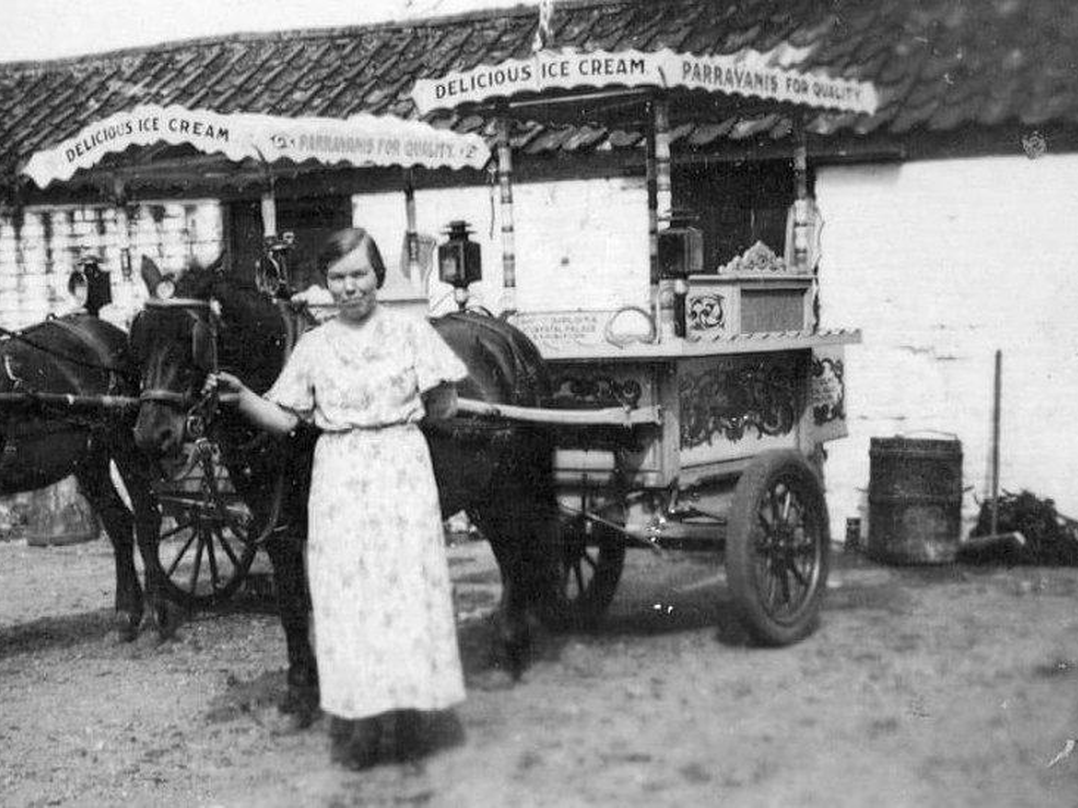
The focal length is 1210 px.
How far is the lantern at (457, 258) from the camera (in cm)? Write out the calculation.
Endpoints: (458, 220), (460, 289)
True span ~ 37.3 cm
Apparent span = sqrt((460 - 458)**2 + (289 - 220)**2) = 69 px
Distance = focal length * true span / apparent span = 1210 * 37.3 / 69 = 654.1 cm
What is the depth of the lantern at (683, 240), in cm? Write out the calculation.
Endpoints: (680, 210), (680, 278)
True span ~ 31.3 cm
Apparent span = 278 - 210 = 68 px
Distance = focal length * true span / apparent span = 1210 * 31.3 / 68 = 557.0 cm
